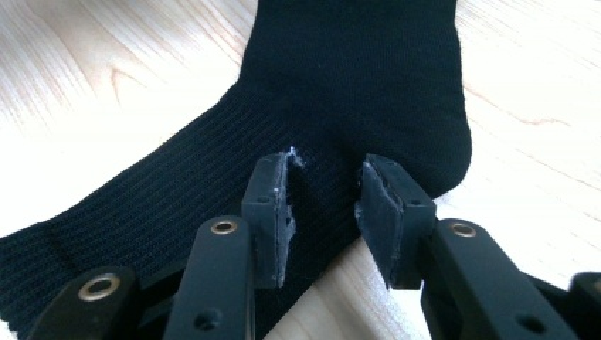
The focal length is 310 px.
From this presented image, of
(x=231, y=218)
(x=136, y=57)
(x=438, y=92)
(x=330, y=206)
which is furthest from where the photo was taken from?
(x=136, y=57)

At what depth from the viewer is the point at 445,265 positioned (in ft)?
0.20

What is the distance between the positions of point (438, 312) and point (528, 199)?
0.249ft

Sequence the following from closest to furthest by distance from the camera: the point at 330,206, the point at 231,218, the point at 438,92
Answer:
the point at 231,218 < the point at 330,206 < the point at 438,92

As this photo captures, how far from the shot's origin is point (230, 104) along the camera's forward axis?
122 mm

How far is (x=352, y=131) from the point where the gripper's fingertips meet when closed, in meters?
0.03

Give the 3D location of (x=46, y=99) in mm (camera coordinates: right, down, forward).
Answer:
(-113, -32, 136)

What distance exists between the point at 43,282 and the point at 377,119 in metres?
0.12

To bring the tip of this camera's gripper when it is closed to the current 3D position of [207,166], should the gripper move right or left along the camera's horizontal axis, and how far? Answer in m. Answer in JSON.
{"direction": "left", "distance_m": 0.041}

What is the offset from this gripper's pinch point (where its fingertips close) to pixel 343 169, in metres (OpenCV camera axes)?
(0.006, -0.009, -0.006)

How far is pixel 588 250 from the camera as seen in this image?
0.345ft

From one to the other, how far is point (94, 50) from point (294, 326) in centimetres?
15.5

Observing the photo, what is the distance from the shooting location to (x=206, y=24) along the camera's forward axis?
0.15 metres

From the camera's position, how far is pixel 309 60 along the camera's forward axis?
135 millimetres

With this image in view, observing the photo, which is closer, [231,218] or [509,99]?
[231,218]

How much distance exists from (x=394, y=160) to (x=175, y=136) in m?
0.08

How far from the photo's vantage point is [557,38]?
149 mm

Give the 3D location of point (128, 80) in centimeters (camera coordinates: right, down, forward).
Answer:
(-7.9, -4.2, 14.1)

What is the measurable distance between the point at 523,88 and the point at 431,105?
0.170 feet

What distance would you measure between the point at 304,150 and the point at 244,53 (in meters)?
0.07

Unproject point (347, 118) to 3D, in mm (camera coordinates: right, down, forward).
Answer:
(19, -20, 117)

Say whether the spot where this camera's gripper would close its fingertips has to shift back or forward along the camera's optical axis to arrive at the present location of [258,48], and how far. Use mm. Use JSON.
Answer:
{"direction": "forward", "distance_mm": 29}

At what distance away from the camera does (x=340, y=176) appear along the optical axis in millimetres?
105

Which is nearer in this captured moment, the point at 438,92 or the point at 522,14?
the point at 438,92

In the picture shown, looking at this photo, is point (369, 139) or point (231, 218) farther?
point (369, 139)

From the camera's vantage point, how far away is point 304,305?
0.318ft

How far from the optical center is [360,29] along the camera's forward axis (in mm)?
146
